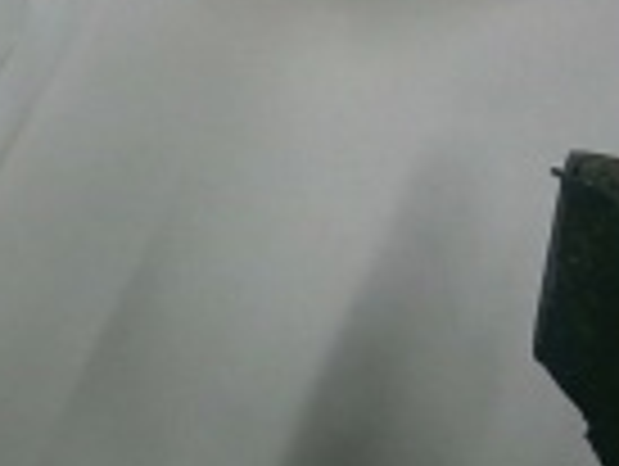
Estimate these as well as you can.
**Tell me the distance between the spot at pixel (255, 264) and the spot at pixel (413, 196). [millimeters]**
24 millimeters

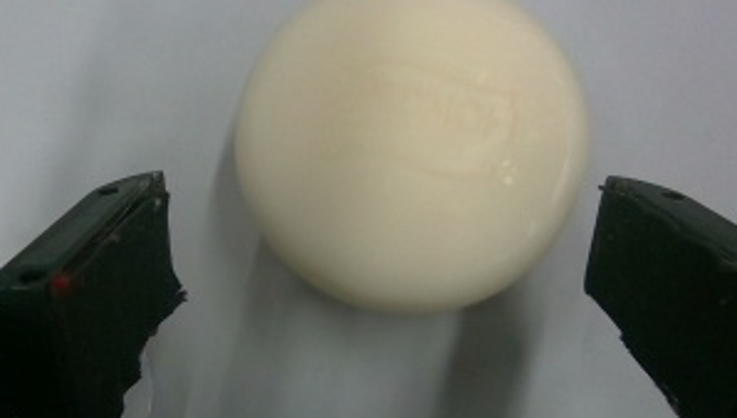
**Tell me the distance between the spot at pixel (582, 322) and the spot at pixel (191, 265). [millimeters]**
94 millimeters

